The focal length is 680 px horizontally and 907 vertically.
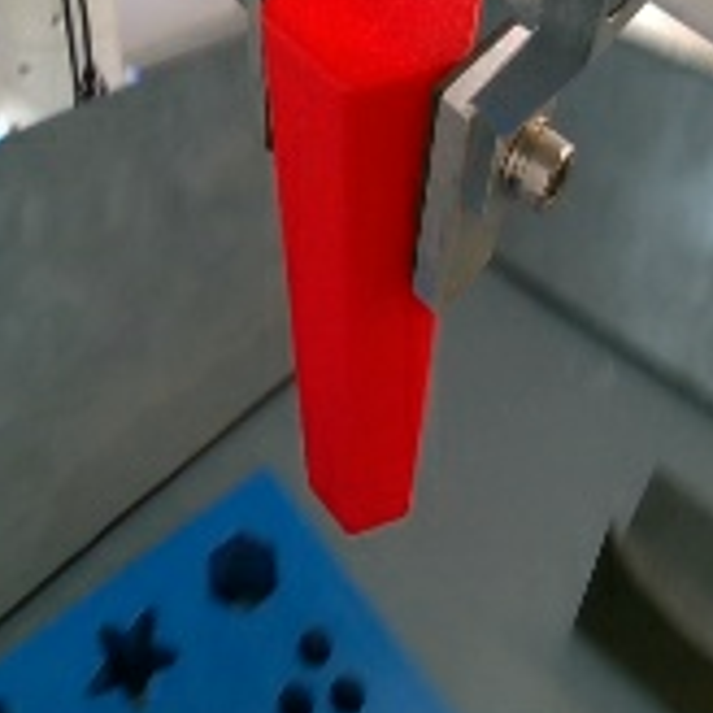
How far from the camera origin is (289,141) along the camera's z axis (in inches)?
5.19

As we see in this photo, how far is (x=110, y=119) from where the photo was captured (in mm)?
477

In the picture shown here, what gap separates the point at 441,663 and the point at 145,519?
209 mm

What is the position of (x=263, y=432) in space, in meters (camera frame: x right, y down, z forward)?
(-0.072, 0.043, 0.523)

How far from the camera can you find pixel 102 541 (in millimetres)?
452

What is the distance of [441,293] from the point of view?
0.138 metres

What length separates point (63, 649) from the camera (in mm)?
351

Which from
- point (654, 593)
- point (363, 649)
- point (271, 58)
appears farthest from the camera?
point (654, 593)

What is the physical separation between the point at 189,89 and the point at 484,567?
34.4cm

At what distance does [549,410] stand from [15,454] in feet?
1.311

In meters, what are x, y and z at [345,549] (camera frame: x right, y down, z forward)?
(-0.008, 0.098, 0.466)

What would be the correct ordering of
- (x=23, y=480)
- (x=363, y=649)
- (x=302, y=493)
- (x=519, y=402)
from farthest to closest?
(x=519, y=402)
(x=302, y=493)
(x=23, y=480)
(x=363, y=649)

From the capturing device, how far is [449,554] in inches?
18.56

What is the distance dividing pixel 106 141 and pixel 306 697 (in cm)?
31.4

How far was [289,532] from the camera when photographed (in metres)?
0.408

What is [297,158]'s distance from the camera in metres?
0.133

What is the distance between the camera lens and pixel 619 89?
25.39 inches

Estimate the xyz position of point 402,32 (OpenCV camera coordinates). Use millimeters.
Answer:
(8, -42, 116)

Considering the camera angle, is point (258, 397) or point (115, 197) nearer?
point (115, 197)

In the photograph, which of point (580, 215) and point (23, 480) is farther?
point (580, 215)

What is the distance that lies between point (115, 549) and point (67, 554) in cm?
3.1

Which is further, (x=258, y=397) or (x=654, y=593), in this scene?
(x=258, y=397)

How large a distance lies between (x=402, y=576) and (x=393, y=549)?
0.017 meters
